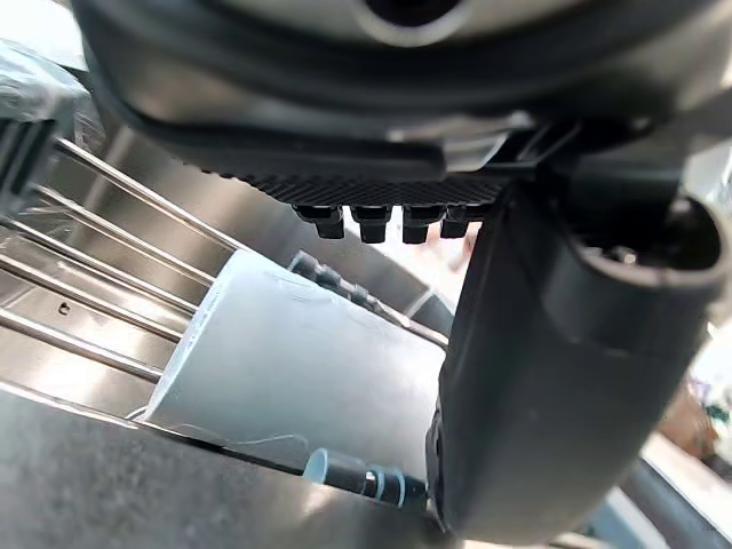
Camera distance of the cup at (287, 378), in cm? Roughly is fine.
Roughly 11 centimetres
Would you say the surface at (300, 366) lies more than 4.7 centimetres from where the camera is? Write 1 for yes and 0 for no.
1
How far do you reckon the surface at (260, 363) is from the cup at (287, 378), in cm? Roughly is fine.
Roughly 1 centimetre
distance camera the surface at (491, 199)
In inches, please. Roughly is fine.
Roughly 3 inches
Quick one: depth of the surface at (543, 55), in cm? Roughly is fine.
Roughly 4 centimetres
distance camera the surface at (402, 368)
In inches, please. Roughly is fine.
Roughly 5 inches
